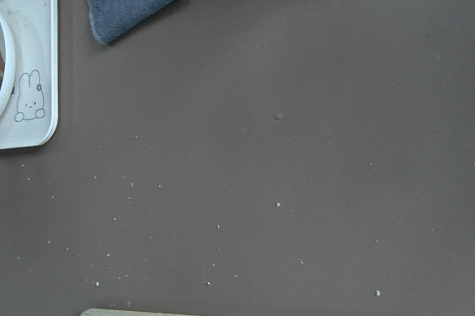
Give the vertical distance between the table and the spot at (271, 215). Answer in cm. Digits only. 0.0
